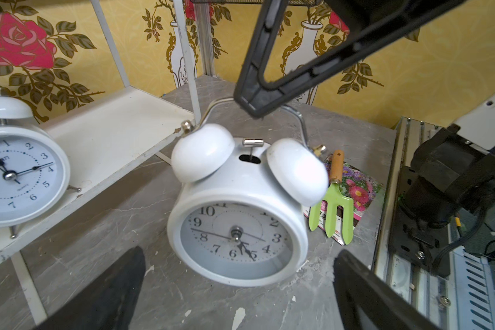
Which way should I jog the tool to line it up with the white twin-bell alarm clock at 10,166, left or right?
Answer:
left
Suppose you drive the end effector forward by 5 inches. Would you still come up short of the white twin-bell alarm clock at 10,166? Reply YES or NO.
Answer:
NO
